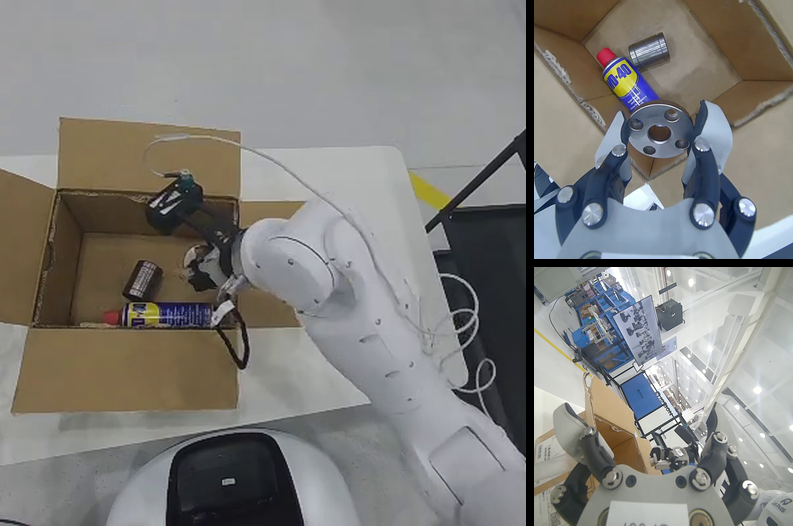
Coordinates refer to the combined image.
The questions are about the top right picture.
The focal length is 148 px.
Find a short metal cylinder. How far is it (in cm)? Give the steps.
Pixel: (649, 52)
Opposite edges: (631, 61), (667, 45)
Apparent size = √((667 - 631)² + (61 - 45)²) = 39 px
True size ≈ 7.3 cm
Depth = focal length × true size / apparent size = 148 × 7.3 / 39 = 27.7 cm
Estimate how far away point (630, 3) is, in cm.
29.8
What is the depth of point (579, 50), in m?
0.298
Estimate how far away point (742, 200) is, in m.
0.074
